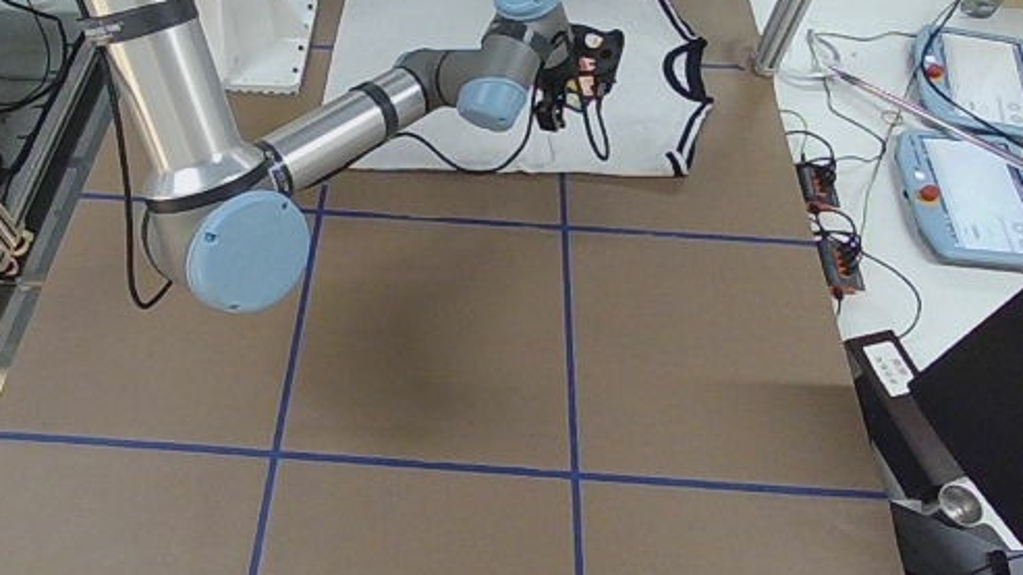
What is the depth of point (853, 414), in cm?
105.9
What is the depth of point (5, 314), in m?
2.097
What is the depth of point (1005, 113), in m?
1.500
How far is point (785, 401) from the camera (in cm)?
107.0
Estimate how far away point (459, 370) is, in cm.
109.2
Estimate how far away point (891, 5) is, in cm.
172.3
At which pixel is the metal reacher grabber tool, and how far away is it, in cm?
(824, 57), 162.1 cm
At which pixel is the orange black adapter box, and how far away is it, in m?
(816, 179), 1.384 m
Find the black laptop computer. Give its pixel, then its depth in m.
(1003, 407), 0.882 m
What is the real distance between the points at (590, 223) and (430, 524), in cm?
54.4
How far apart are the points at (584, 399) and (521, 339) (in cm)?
12.4
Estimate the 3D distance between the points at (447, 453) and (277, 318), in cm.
32.3
